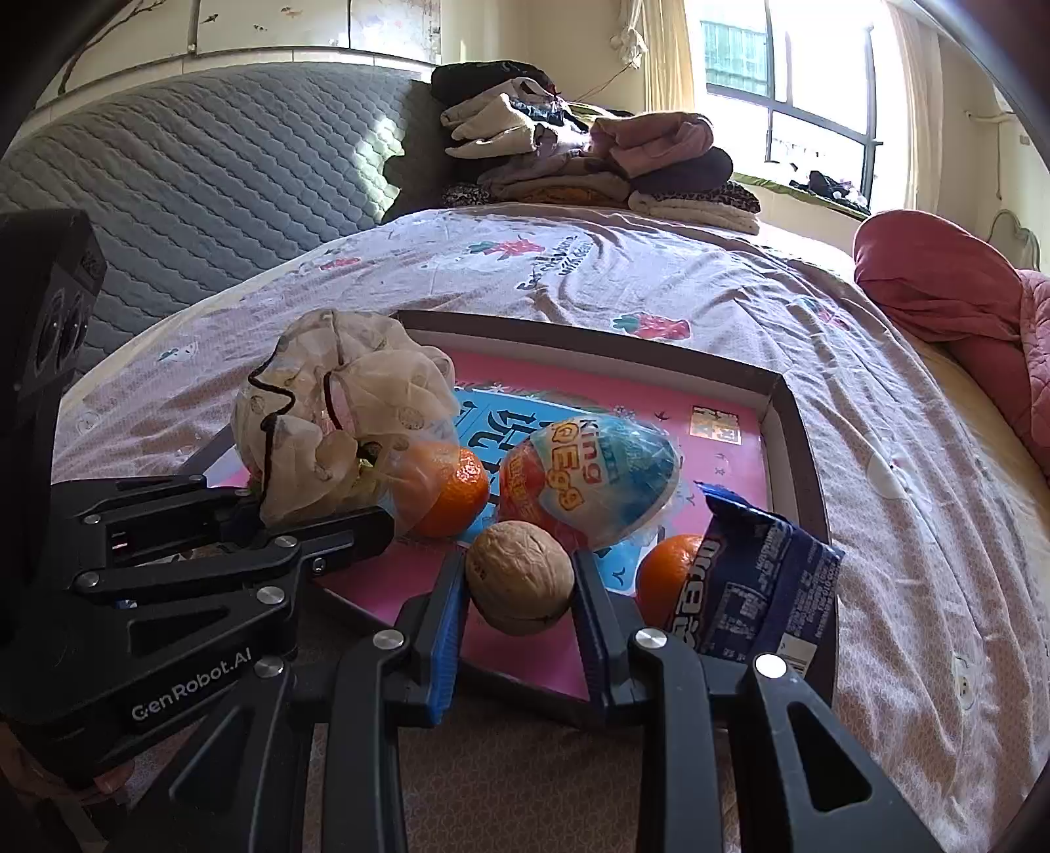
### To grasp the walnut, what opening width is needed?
29 millimeters.

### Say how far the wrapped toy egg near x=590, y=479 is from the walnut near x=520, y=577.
43 millimeters.

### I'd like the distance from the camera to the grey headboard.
497 millimeters.

